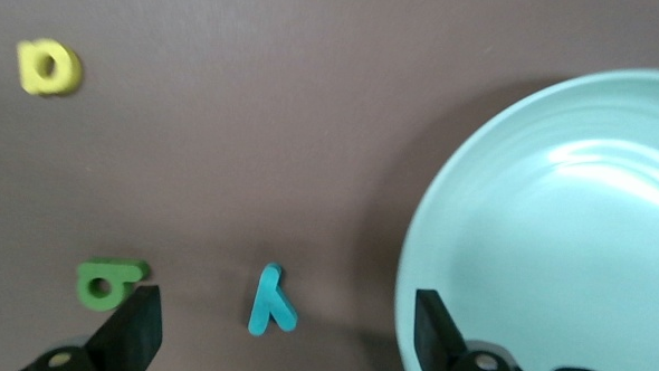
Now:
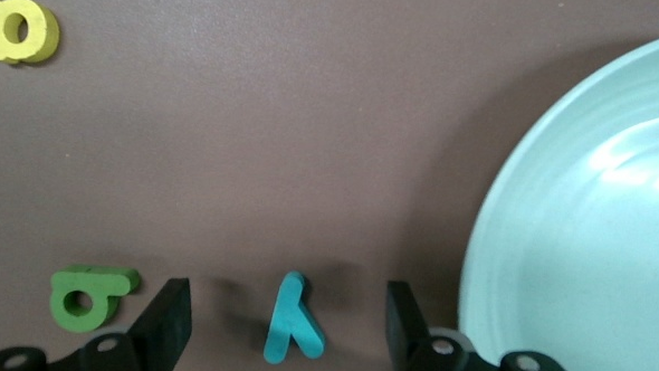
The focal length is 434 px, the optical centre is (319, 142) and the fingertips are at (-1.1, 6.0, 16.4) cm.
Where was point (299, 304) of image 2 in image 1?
[276, 289]
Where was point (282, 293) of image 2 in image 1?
[262, 280]
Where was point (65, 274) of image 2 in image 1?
[88, 264]
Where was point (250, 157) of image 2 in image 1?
[237, 170]
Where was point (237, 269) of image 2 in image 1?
[227, 258]
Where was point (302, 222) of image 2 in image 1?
[279, 222]
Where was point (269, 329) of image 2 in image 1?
[252, 308]
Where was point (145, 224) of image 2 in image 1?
[153, 224]
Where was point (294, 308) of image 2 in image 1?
[272, 292]
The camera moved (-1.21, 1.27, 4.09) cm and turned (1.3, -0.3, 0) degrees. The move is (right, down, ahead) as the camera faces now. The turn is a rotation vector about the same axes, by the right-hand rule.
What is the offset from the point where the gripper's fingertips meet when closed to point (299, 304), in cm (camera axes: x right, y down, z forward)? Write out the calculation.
Same point in image 1: (276, 289)
Lens distortion: small
With the camera's turn undone = (276, 289) rotated by (-1.3, 0.3, 0) degrees = (278, 300)
Shift in x = 278 − 299 = -21 px
Pixels from centre = 278 − 319 = -41 px
Depth = (focal length × move right − pixels from centre × move ahead) ÷ shift = (434 × (-1.21) − (-41) × 4.09) ÷ (-21) = (-525.14 − (-167.69)) ÷ (-21) = -357.45 ÷ (-21) = 17.0 cm
Right of the camera = (x − centre x) × depth ÷ focal length = (299 − 319) × 17.0 ÷ 434 = -0.8 cm
Down from the camera = (y − centre y) × depth ÷ focal length = (304 − 142) × 17.0 ÷ 434 = 6.3 cm
From the fingertips = (right, down, depth) − fingertips = (-0.8, 6.3, 17.0) − (-1.1, 6.0, 16.4) = (0.3, 0.3, 0.6) cm
Between the fingers? maybe
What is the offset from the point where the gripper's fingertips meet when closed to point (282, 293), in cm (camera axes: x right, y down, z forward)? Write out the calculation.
Same point in image 1: (262, 280)
Lens distortion: small
With the camera's turn undone = (262, 280) rotated by (-1.3, 0.3, 0) degrees = (264, 291)
Shift in x = 264 − 282 = -18 px
Pixels from centre = 264 − 319 = -55 px
Depth = (focal length × move right − pixels from centre × move ahead) ÷ shift = (434 × (-1.21) − (-55) × 4.09) ÷ (-18) = (-525.14 − (-224.95)) ÷ (-18) = -300.19 ÷ (-18) = 16.7 cm
Right of the camera = (x − centre x) × depth ÷ focal length = (282 − 319) × 16.7 ÷ 434 = -1.4 cm
Down from the camera = (y − centre y) × depth ÷ focal length = (293 − 142) × 16.7 ÷ 434 = 5.8 cm
From the fingertips = (right, down, depth) − fingertips = (-1.4, 5.8, 16.7) − (-1.1, 6.0, 16.4) = (-0.3, -0.2, 0.3) cm
Between the fingers? yes
